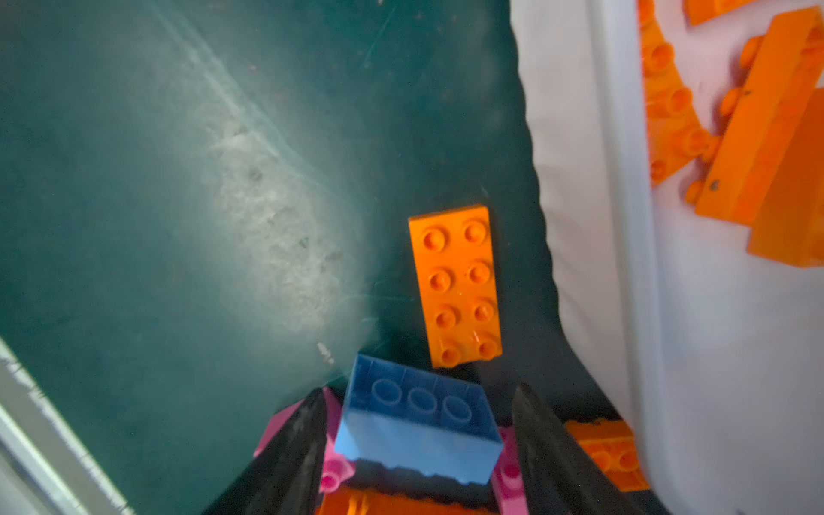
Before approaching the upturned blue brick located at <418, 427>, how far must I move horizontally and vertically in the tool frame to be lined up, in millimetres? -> right 3, then down 26
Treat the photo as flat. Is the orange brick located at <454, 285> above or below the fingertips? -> above
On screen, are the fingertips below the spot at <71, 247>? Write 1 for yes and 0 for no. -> 1
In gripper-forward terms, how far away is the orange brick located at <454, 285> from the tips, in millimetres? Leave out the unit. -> 38
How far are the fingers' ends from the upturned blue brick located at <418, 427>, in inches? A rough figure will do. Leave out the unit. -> 1
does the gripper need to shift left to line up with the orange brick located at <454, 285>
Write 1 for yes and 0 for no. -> 0
